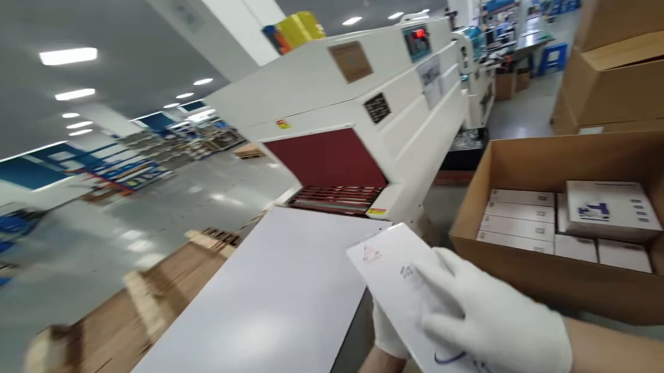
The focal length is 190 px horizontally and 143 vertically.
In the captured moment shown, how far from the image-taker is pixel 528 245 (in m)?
0.531

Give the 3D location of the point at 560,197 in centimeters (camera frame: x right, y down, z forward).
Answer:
(101.4, 6.3, 57.1)

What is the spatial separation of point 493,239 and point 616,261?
36.7 cm

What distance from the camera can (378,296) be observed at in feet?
0.779

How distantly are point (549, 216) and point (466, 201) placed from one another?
547mm

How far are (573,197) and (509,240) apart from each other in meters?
0.340

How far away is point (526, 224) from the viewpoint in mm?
588

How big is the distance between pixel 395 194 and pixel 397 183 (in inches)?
2.24

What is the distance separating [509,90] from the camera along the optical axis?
79.18 inches

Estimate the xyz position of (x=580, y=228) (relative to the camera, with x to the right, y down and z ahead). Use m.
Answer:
(0.868, 0.201, 0.420)

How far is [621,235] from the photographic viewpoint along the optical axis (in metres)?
0.342

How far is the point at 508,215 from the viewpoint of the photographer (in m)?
0.658

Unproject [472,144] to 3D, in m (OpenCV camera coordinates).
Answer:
(1.066, -0.451, 1.243)

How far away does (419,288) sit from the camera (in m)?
0.220

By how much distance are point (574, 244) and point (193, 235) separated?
314.2 cm

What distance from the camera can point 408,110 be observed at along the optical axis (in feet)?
2.124

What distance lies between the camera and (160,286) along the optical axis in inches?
93.04
